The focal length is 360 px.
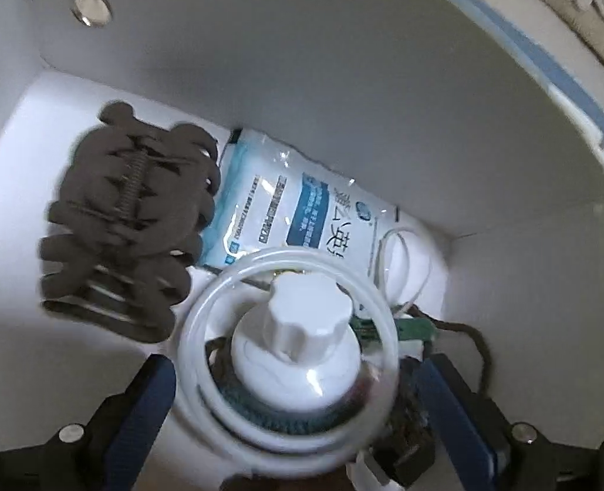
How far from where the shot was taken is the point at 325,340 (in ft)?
0.366

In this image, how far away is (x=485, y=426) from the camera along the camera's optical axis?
7.3 centimetres

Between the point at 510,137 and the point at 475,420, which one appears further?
the point at 510,137

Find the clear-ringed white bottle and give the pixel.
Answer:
(293, 349)

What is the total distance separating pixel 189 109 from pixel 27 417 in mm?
159

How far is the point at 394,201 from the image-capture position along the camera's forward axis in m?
0.194

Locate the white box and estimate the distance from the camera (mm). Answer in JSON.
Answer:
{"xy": [240, 56], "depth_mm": 125}

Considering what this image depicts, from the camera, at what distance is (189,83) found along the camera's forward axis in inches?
5.61

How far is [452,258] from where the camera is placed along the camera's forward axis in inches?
8.22

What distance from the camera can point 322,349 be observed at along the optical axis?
11.5cm

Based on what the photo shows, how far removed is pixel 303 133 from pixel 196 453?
15.2 cm

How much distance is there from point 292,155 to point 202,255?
6.7cm

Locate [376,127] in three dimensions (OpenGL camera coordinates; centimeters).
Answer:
(3.2, 5.0, -14.6)

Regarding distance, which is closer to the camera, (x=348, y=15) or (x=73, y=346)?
(x=348, y=15)

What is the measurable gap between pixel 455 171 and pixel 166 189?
12.4 cm

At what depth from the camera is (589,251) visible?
0.129m

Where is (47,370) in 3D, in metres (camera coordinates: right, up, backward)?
(-0.105, -0.050, -0.114)

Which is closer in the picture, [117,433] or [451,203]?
[117,433]

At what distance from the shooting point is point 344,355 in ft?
0.408
